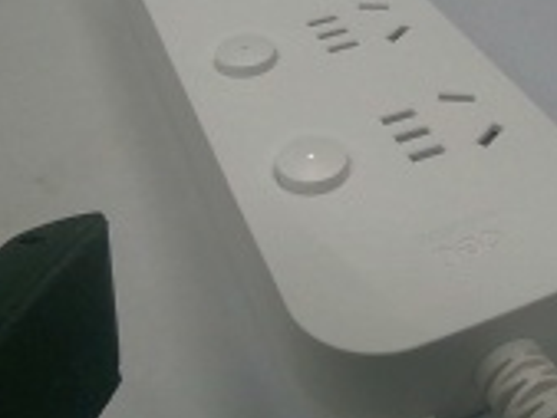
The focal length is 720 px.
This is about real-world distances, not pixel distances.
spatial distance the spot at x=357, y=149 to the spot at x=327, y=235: 2.4 cm
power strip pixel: x=354, y=123
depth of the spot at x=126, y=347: 15.3 cm
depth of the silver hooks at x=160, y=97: Not in view
